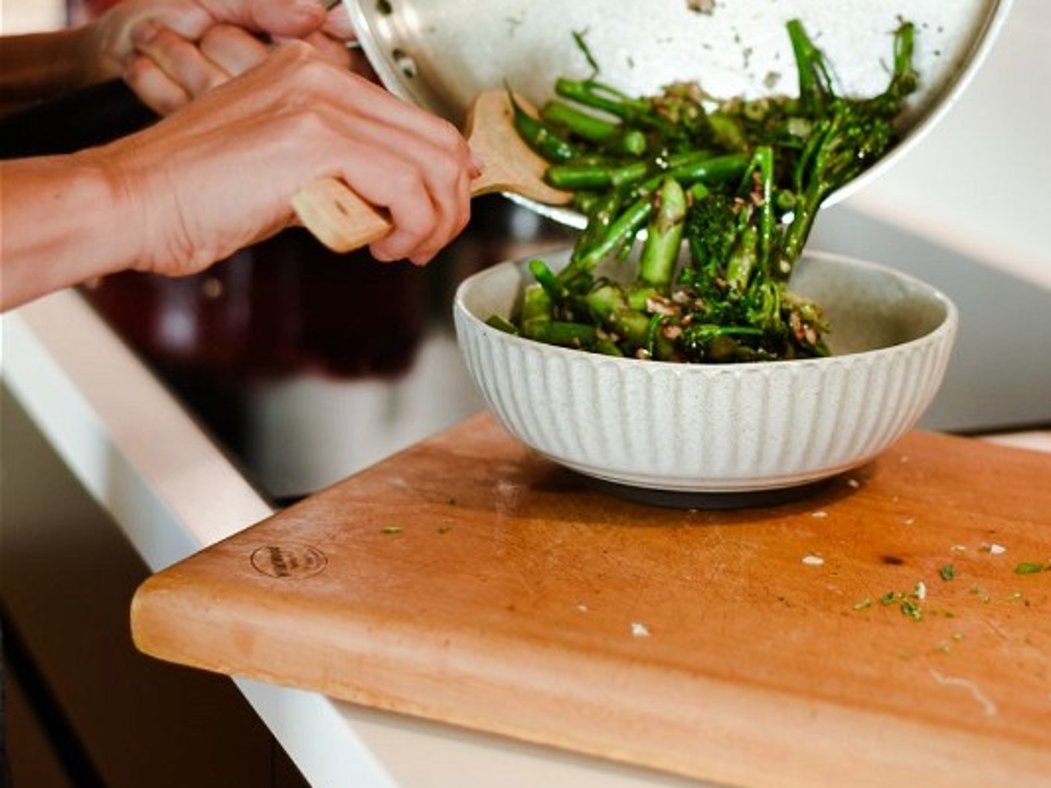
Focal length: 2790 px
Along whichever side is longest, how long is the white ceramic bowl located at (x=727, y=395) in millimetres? 166
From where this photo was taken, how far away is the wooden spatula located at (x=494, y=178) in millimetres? 1105
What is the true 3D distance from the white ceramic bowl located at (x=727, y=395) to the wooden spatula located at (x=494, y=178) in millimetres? 158
